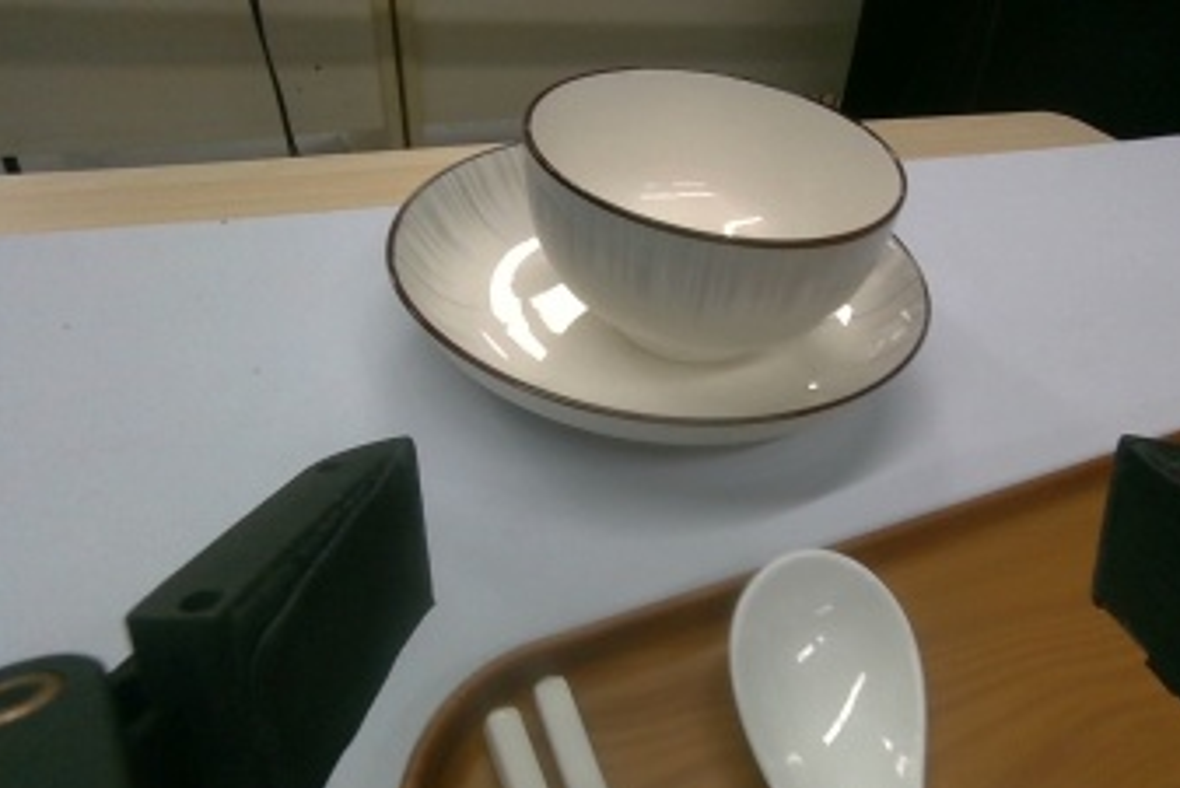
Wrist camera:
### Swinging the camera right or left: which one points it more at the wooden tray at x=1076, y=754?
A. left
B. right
B

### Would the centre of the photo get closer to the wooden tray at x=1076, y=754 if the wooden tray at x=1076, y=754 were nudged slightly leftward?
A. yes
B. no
A

